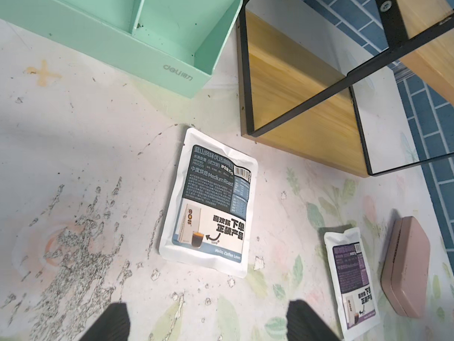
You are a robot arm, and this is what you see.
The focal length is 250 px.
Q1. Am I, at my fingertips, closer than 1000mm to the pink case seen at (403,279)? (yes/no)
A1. yes

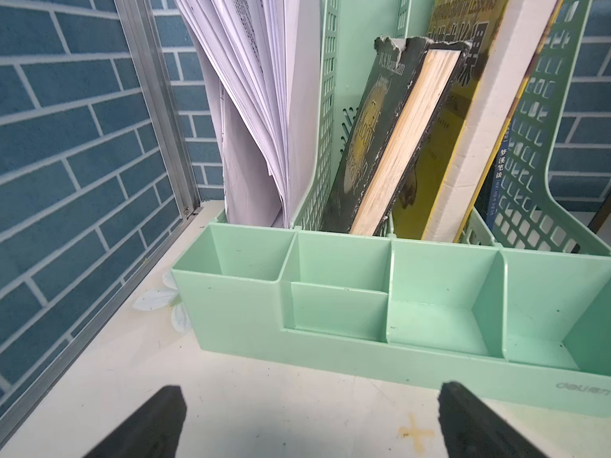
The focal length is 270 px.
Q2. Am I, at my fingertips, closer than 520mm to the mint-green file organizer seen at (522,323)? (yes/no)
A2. yes

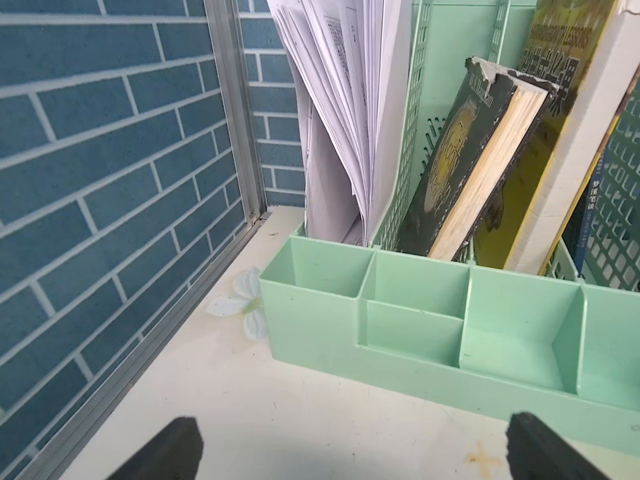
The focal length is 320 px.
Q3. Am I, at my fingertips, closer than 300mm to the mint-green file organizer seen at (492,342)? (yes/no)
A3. yes

